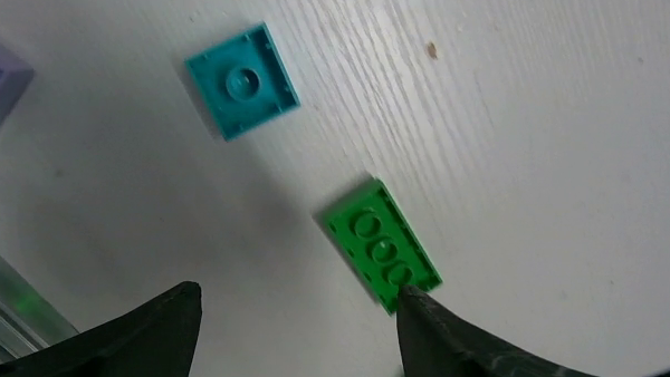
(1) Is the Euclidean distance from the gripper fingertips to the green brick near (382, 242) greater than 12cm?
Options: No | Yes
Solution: No
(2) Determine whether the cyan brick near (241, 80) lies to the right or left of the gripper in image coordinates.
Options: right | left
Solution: left
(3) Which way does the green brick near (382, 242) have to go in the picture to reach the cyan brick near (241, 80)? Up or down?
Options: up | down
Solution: up
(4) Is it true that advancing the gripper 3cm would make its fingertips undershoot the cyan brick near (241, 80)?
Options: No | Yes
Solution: Yes
